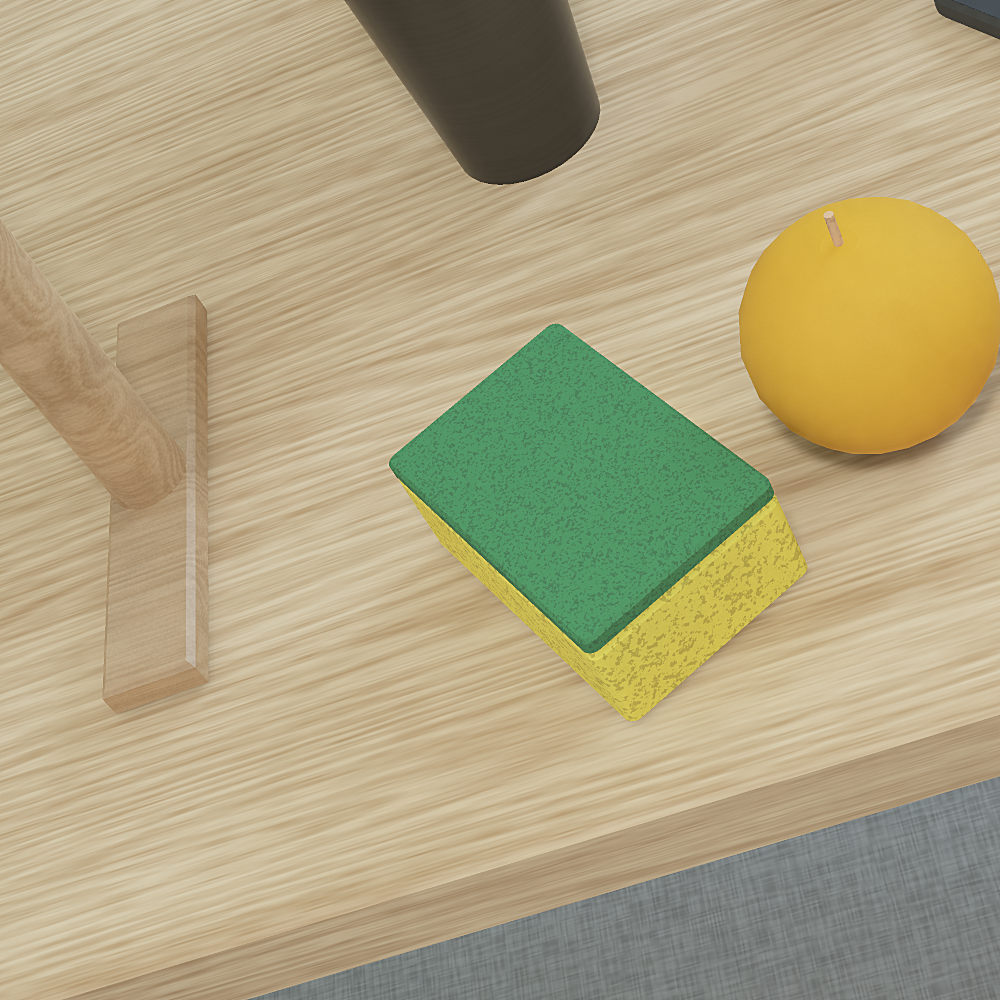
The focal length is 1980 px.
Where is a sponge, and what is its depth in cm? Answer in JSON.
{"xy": [601, 518], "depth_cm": 49.9}
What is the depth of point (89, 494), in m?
0.643
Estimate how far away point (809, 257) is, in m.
0.496
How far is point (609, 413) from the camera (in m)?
0.521
